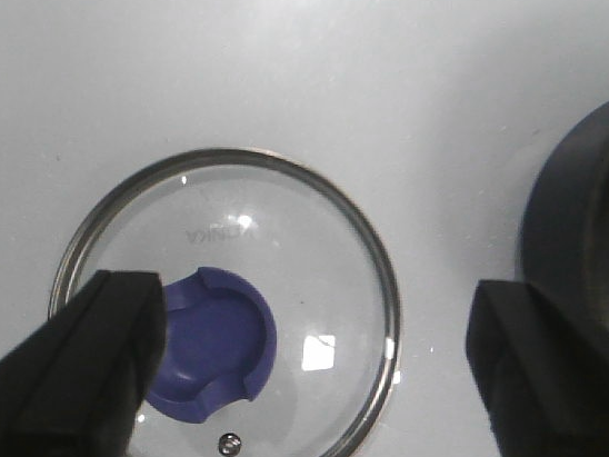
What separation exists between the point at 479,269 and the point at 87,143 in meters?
0.208

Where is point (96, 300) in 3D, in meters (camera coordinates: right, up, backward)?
(-0.036, -0.013, -0.098)

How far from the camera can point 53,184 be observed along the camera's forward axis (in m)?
0.283

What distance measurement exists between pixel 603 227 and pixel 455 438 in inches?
4.85

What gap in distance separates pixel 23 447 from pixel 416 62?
246 millimetres

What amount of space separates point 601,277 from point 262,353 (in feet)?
0.544

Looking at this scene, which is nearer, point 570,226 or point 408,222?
point 570,226

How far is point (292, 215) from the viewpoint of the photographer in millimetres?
275

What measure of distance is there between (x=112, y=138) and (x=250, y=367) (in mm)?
141

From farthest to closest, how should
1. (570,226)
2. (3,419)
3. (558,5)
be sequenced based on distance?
1. (558,5)
2. (570,226)
3. (3,419)

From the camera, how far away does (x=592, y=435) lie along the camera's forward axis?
0.073 meters

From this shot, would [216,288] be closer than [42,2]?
Yes

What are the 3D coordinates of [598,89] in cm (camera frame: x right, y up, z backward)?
(14.4, 6.8, -26.3)

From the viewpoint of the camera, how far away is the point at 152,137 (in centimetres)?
28.0

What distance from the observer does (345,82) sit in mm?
273

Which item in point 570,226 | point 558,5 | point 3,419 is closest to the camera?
point 3,419

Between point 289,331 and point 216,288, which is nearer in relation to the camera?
point 216,288

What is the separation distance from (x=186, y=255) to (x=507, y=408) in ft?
0.691

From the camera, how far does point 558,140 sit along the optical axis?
0.266 metres

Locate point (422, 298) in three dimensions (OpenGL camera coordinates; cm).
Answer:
(5.8, -3.4, -27.0)

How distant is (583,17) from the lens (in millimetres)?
263

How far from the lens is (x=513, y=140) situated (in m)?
0.267

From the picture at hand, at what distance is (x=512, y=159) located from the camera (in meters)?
0.267
